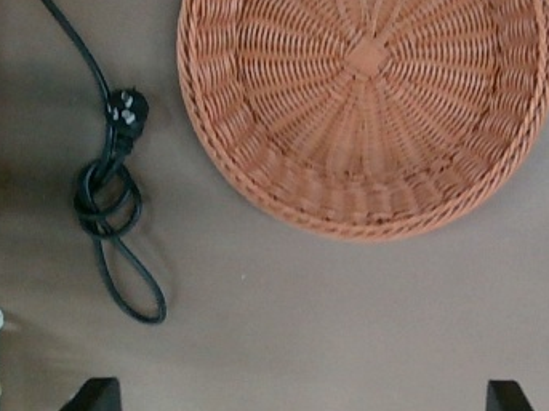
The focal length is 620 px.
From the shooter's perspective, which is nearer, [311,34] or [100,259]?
[311,34]

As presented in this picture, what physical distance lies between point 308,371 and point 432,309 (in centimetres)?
14.1

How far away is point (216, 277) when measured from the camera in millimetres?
607

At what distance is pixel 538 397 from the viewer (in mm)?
597

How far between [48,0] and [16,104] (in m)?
0.10

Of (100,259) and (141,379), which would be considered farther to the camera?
(141,379)

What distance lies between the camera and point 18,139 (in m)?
0.59

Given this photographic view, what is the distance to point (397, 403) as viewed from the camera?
2.042ft

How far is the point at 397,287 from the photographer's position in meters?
0.58

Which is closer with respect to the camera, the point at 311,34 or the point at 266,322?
the point at 311,34

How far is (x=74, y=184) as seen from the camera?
0.60 metres

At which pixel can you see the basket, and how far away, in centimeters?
(367, 47), 50.2 centimeters

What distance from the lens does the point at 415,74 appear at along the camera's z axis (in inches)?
19.80

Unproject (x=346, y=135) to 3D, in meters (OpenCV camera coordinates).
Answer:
(0.063, -0.061, 0.532)

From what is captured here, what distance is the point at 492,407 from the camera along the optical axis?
0.443 feet

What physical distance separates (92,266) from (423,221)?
322 millimetres

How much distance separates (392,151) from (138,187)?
9.28 inches

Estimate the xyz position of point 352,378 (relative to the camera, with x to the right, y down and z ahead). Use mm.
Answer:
(79, 173, 621)
